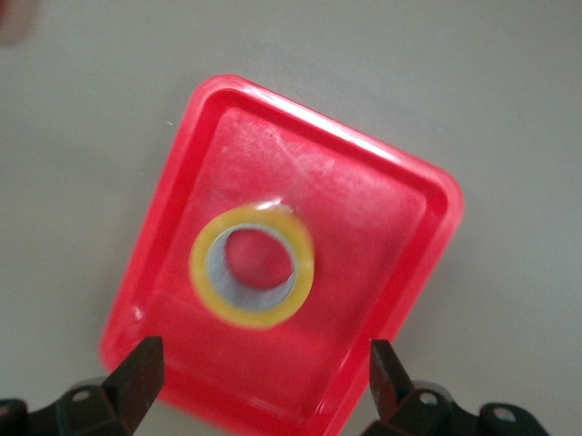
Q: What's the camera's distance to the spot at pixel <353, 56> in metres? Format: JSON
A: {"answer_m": 0.322}
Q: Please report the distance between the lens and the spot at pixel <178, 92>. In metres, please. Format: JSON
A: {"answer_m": 0.342}
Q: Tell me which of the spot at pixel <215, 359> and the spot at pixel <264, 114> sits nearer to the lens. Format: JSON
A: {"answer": "spot at pixel <264, 114>"}
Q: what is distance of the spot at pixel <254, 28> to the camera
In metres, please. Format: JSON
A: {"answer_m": 0.325}
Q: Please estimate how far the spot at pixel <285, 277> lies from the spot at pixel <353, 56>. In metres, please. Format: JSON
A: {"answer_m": 0.223}
